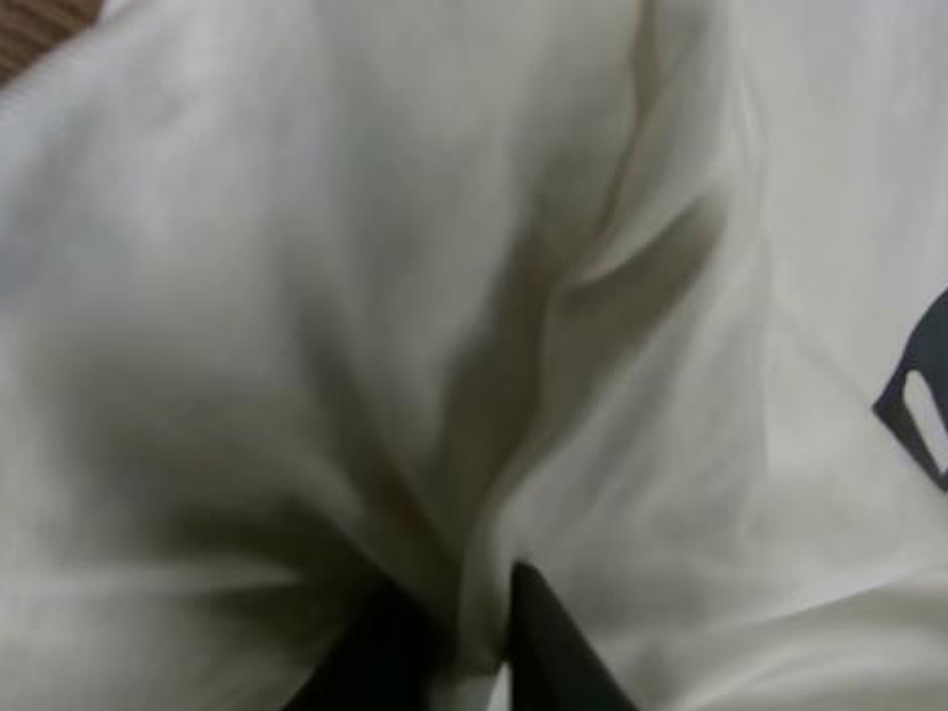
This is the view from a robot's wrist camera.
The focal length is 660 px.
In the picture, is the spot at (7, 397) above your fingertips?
yes

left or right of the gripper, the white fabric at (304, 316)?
left

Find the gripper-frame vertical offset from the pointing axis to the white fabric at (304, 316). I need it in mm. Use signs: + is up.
44

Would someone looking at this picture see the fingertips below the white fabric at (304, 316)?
yes

